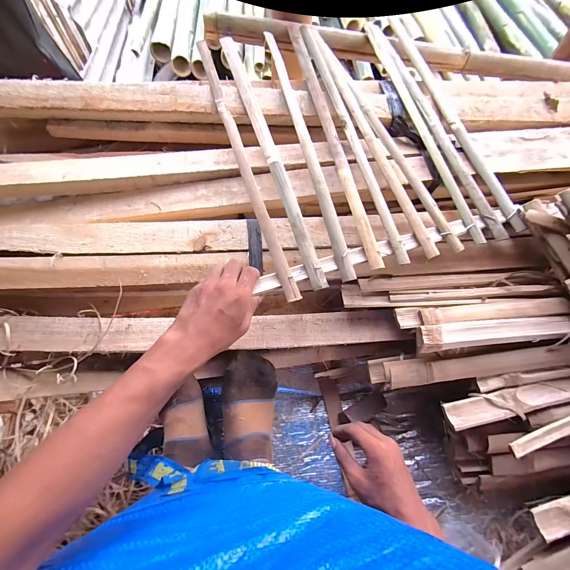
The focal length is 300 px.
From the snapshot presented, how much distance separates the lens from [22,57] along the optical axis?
640 mm

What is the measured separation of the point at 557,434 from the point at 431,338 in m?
0.20

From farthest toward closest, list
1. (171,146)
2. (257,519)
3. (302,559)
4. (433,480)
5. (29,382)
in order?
1. (171,146)
2. (433,480)
3. (29,382)
4. (257,519)
5. (302,559)

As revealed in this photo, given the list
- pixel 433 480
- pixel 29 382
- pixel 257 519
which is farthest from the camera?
pixel 433 480

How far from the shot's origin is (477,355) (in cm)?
44.1

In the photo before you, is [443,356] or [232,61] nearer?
[443,356]

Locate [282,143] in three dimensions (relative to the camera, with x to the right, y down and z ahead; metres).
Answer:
(-0.005, -0.232, 0.488)

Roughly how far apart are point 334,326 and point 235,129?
1.131 ft

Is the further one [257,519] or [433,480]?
[433,480]

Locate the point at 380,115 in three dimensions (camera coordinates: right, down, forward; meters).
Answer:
(0.168, -0.298, 0.525)

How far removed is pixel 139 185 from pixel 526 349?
0.64 m

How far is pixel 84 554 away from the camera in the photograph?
0.886ft

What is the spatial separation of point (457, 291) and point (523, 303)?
0.09 meters

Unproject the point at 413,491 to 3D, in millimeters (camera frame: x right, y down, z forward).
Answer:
(153, 246, 356)

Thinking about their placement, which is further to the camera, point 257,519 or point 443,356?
point 443,356

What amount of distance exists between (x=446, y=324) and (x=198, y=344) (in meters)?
0.34

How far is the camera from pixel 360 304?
445 mm

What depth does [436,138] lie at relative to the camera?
1.661ft

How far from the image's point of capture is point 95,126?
50.4 cm

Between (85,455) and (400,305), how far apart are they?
412 millimetres

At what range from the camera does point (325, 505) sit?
0.27 meters

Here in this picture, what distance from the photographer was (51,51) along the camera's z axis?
0.67 meters

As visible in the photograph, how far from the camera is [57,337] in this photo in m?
0.43
